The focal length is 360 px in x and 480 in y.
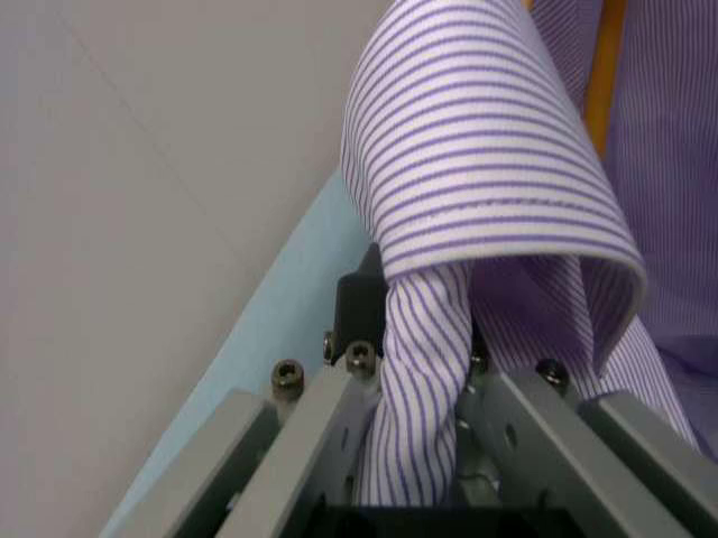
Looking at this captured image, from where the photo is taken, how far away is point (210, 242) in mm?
488

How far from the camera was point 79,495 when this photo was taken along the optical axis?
408mm

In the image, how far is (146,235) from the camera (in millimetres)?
431

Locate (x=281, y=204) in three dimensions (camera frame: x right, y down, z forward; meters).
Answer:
(-0.114, -0.077, 0.556)

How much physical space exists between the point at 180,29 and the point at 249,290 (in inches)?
10.42

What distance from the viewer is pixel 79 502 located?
0.408 metres

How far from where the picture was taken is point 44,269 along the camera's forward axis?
14.45 inches

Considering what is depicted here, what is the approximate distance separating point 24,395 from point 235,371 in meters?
0.205

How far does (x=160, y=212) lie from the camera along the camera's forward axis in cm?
43.9

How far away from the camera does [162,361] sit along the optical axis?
1.502 feet

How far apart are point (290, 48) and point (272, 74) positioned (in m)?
0.039

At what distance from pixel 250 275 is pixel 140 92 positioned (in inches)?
8.61

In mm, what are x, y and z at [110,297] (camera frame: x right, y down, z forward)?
(-279, 22, 411)

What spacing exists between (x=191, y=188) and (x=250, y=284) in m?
0.130

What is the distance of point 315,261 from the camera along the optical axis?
1.611 ft

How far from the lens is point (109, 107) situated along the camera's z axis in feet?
1.284

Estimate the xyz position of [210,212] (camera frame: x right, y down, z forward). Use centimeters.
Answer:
(-19.3, -6.0, 48.3)

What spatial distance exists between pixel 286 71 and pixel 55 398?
0.410 meters
